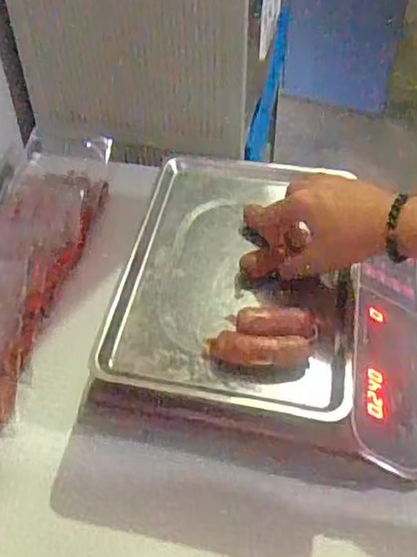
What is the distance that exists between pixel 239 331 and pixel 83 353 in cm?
23.3

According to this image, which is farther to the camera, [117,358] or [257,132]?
[257,132]

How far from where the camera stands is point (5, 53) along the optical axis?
87.1 cm

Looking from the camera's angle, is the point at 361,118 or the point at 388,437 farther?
the point at 361,118

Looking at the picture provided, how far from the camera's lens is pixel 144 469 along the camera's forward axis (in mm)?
661

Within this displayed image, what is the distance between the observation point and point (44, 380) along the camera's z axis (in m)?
0.73

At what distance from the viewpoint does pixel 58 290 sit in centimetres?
77.8

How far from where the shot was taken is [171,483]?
26.04 inches

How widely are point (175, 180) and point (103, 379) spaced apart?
0.28m

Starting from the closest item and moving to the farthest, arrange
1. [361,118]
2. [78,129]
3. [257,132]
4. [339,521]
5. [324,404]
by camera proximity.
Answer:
[324,404], [339,521], [78,129], [257,132], [361,118]

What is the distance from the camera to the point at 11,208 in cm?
82.8

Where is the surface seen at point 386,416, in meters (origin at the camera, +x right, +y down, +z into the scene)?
(0.165, 0.126, 0.635)

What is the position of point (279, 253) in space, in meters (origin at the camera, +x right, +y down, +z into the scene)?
(0.070, -0.026, 0.651)

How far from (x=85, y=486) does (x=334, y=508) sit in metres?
0.24

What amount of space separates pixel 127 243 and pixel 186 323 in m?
0.24

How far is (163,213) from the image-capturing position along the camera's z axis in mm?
733

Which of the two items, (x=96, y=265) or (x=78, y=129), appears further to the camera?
(x=78, y=129)

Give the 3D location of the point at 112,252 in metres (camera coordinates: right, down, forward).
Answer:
(-0.126, -0.034, 0.834)

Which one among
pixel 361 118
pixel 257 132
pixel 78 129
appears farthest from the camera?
pixel 361 118

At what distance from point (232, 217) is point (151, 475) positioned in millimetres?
286

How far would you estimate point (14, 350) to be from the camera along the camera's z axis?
0.72 metres

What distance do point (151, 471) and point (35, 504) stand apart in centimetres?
11.4

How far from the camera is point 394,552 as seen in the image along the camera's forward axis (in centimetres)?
62.0
